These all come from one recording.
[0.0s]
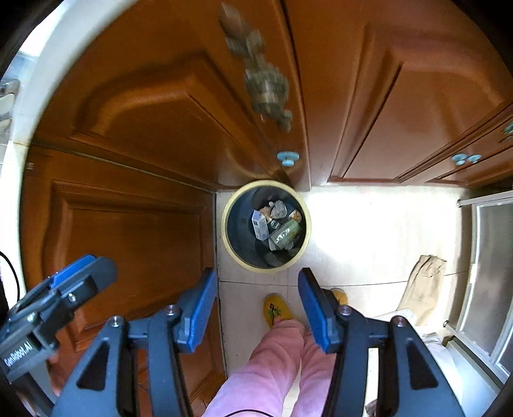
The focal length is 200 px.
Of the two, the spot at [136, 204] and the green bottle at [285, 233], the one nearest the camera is the spot at [136, 204].
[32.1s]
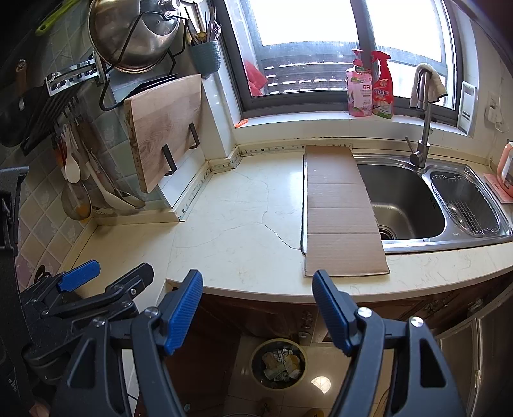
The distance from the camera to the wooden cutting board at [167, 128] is 386mm.
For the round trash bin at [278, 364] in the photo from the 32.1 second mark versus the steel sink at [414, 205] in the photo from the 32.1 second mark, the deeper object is the round trash bin.
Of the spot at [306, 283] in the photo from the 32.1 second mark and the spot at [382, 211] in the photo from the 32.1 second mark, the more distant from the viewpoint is the spot at [382, 211] in the photo from the 32.1 second mark.
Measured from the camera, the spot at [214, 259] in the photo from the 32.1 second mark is 412mm away.
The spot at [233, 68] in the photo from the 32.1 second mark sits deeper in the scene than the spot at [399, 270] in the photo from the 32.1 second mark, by 325mm.
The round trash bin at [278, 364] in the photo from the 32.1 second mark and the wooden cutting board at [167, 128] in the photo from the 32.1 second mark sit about 1005mm from each other.
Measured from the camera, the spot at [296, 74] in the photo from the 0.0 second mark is 123mm away.
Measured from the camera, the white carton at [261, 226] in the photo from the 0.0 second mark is 689mm away.
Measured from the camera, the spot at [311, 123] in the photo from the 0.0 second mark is 221mm away.
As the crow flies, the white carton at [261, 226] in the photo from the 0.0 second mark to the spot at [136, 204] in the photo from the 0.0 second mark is 423mm.
